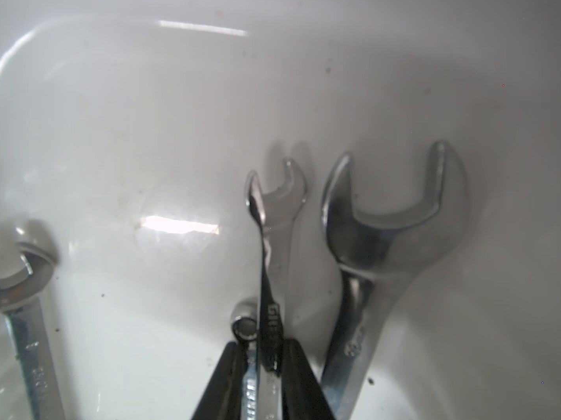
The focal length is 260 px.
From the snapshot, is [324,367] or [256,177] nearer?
[256,177]

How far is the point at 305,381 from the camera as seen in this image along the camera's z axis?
0.246 ft

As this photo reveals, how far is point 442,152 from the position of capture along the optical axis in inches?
2.56

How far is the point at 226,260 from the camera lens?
0.262ft

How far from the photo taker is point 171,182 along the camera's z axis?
7.0cm

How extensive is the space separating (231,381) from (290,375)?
0.017 metres

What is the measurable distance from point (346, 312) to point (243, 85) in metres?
0.068

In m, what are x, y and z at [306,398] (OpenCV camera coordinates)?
(0.006, 0.045, 0.069)

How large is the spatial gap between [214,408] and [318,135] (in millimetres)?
67

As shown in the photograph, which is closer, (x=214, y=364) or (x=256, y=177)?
(x=256, y=177)

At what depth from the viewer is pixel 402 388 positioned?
99 mm

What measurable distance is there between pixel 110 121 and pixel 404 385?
0.122 meters

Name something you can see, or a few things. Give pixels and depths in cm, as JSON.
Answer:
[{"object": "thin silver wrench", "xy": [268, 264], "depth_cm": 7.7}]

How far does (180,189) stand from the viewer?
0.071 m

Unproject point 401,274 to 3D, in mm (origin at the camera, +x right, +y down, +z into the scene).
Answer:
(34, 17, 79)

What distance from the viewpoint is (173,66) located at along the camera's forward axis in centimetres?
5.8

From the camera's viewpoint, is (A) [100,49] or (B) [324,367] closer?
(A) [100,49]

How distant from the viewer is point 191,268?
82 mm
